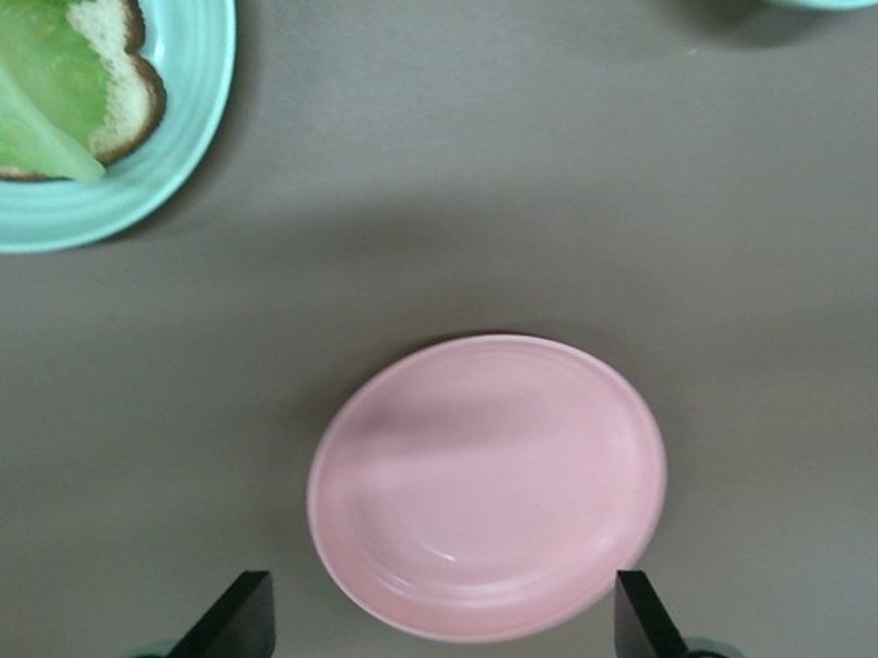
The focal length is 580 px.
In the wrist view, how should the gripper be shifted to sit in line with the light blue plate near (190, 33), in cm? Left 11.1 cm; up 19.2 cm.
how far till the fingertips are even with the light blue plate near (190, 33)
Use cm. Around 9.0 cm.
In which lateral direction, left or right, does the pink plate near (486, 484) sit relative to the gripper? Right.
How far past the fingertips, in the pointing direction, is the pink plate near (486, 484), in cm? Around 17.6 cm.
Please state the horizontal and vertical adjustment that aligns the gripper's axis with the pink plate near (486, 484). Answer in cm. Right 1.2 cm; down 2.4 cm.
